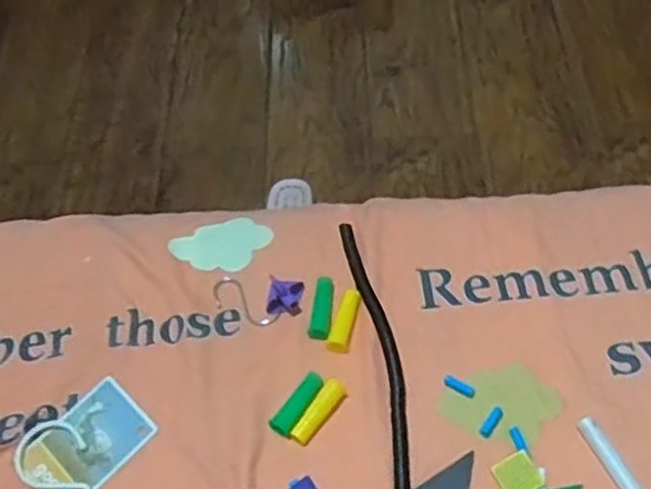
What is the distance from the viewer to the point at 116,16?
5.326 feet

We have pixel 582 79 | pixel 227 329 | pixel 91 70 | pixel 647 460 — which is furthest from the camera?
pixel 91 70

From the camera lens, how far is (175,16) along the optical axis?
1.60 meters

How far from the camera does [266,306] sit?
0.65 m

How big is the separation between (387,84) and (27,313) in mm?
956

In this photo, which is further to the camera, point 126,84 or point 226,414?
point 126,84

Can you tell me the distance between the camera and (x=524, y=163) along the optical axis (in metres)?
1.31

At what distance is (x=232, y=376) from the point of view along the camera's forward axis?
0.62 m

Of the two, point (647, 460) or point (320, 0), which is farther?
point (320, 0)

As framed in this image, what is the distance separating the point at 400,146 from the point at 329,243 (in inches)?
28.33

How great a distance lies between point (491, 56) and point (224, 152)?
1.904ft

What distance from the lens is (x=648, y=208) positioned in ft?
2.26

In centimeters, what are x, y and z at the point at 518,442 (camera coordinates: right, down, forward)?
(15.4, 15.8, 56.6)

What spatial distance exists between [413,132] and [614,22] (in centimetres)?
51.7

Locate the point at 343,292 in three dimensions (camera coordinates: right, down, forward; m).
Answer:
(0.016, 0.044, 0.644)

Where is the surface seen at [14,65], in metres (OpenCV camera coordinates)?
(-0.688, -0.395, 1.605)

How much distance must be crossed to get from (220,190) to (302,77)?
12.82 inches

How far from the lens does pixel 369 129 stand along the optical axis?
1.39m

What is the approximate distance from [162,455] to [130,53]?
3.790 feet

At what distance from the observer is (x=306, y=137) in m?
1.38

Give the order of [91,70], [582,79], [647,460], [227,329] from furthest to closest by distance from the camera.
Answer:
[91,70] > [582,79] > [227,329] > [647,460]

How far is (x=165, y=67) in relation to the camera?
1514mm

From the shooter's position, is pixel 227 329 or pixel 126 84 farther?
pixel 126 84
